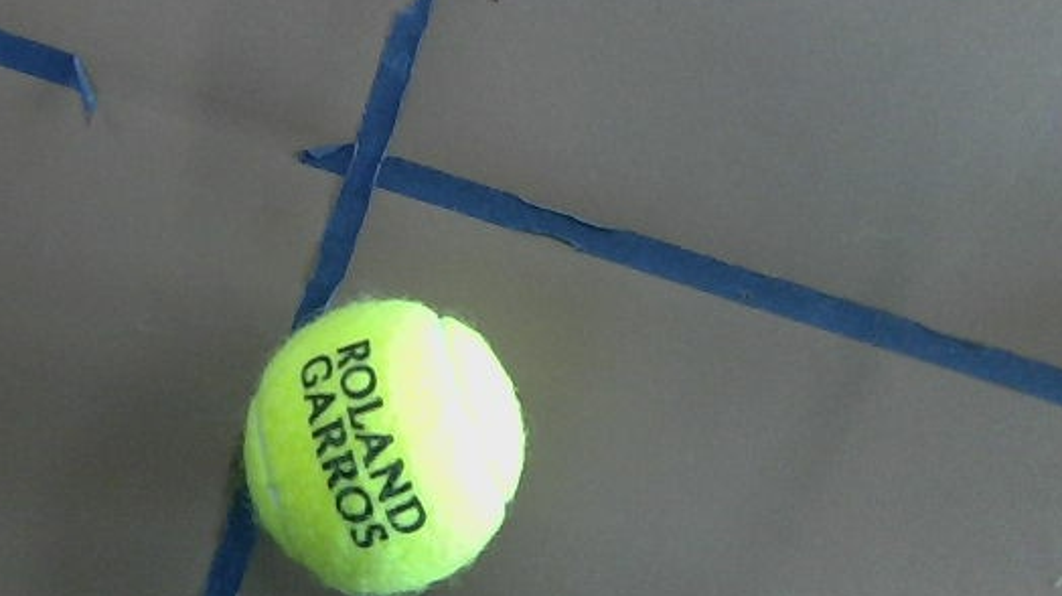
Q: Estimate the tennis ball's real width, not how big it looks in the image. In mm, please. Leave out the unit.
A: 65
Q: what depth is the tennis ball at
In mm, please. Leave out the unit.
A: 206
